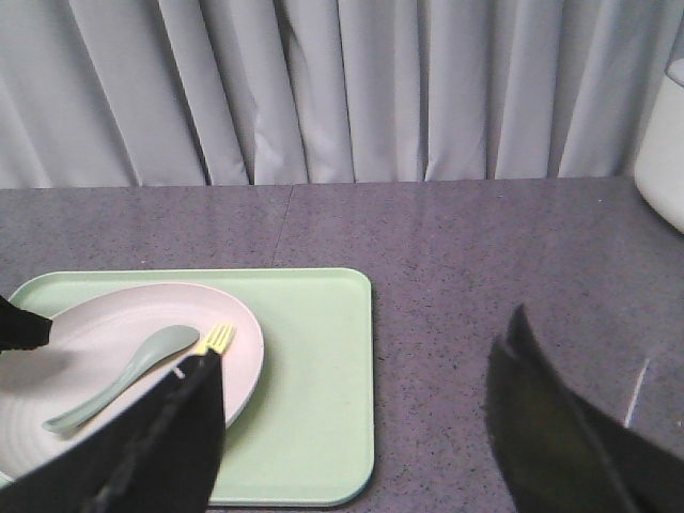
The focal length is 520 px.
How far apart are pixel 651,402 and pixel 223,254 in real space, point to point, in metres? It comes to 0.457 metres.
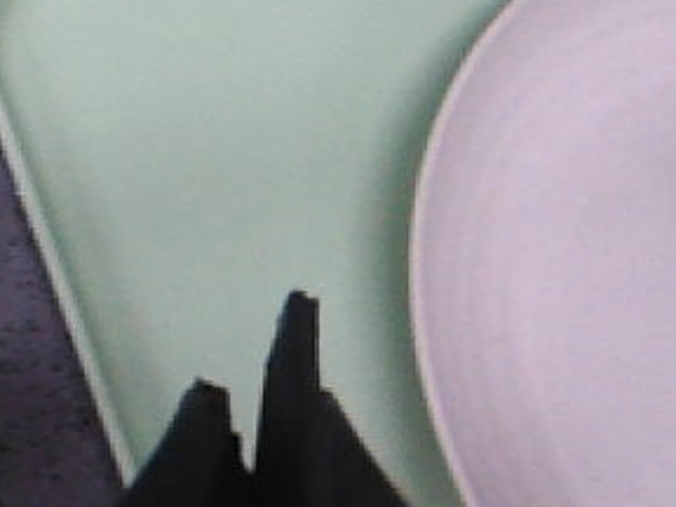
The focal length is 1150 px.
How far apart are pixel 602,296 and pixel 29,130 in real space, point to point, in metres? It comes to 0.146 metres.
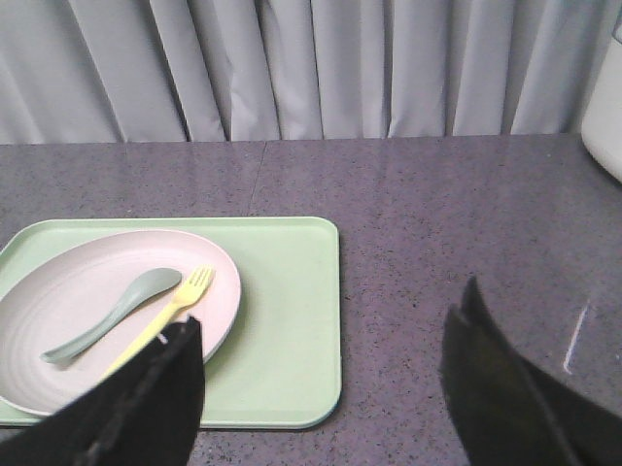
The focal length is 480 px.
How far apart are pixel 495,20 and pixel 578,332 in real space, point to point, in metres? It comes to 0.426 metres.
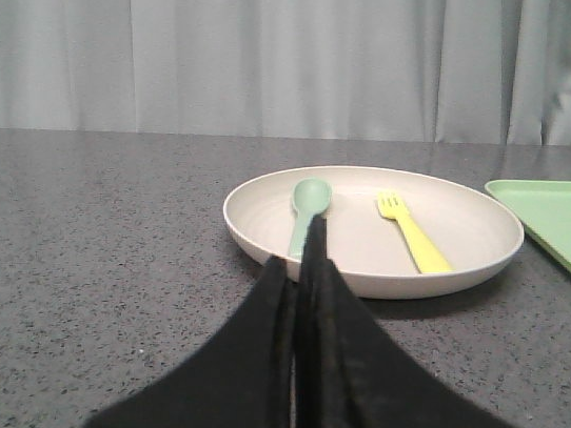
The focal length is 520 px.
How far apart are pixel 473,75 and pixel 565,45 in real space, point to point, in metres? It comes to 0.143 metres.
